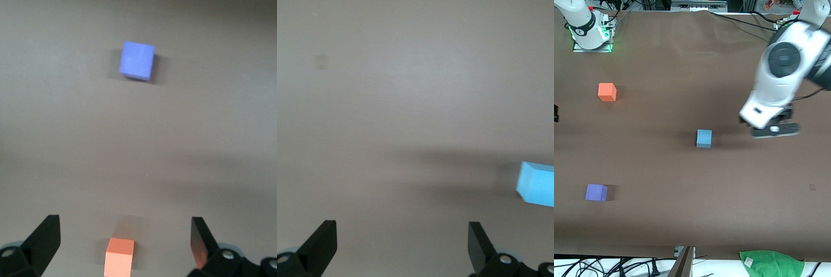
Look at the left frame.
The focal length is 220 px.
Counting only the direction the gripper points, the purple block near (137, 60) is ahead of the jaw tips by 290 mm.
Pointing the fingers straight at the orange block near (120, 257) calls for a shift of 35 mm left and 240 mm down.
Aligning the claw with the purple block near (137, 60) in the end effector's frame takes 3 mm right and 180 mm up.
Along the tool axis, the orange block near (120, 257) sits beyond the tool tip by 306 mm.
